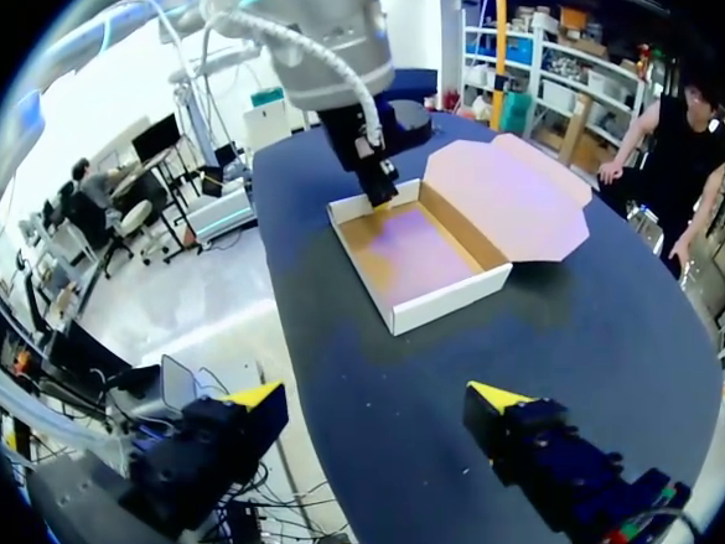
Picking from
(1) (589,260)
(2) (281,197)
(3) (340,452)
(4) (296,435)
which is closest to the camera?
(3) (340,452)

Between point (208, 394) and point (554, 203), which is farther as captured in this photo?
point (208, 394)

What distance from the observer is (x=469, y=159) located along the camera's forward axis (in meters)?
0.347

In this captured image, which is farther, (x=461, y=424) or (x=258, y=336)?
(x=258, y=336)

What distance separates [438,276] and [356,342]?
0.120 m

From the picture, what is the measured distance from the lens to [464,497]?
138mm

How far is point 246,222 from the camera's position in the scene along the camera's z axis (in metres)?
1.601

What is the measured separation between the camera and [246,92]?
2210 mm

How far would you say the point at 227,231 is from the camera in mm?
1649

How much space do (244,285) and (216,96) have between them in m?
2.412

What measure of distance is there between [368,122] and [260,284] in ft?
4.253

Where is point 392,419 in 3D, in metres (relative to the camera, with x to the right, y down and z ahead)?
(0.025, 0.125, 0.194)

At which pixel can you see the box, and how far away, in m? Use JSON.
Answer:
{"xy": [410, 247], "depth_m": 0.325}

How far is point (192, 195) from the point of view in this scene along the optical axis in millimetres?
2277

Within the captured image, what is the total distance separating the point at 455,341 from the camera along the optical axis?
23.7cm

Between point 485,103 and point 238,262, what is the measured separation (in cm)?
326.7

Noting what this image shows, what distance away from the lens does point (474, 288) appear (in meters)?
0.240

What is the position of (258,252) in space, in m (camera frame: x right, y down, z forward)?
(-0.643, -0.128, 1.515)
